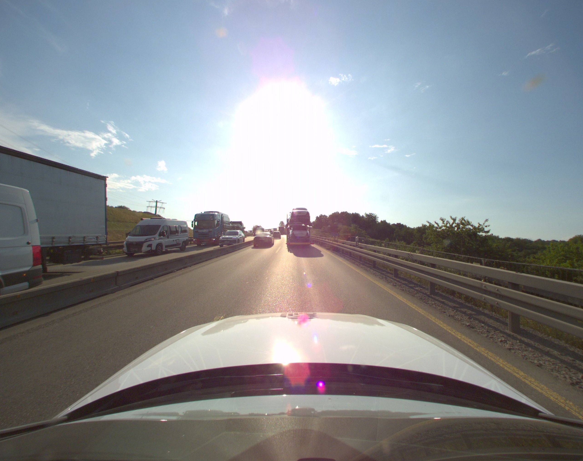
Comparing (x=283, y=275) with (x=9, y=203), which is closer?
(x=9, y=203)

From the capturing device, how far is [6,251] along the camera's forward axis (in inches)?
173

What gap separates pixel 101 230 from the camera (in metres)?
9.51

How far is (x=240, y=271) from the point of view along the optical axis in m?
8.58

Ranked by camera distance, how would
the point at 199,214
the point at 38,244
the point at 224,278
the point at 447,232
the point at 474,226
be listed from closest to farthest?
the point at 38,244 → the point at 224,278 → the point at 474,226 → the point at 447,232 → the point at 199,214

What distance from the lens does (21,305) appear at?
393cm

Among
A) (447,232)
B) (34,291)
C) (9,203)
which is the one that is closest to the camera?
(34,291)

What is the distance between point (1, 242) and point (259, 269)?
6.41 metres

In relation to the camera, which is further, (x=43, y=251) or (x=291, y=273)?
(x=291, y=273)

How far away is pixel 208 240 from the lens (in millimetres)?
23814

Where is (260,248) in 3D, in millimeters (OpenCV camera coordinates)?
(-2799, 1594, 19992)

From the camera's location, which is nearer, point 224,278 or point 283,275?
point 224,278

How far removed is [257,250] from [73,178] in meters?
11.3

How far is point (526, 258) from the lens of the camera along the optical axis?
1682 cm

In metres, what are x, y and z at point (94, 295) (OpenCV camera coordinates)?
(-4.50, 1.47, 5.15)

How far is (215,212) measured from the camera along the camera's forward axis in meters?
26.3

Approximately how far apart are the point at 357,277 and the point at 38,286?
26.4 ft

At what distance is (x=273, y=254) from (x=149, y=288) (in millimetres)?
8923

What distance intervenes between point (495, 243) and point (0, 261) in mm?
26463

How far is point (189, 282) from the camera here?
681 cm

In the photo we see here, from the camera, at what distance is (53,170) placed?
7.79m

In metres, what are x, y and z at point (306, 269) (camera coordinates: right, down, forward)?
(0.60, 1.53, 8.77)

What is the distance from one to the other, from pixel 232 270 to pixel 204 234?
1682 cm
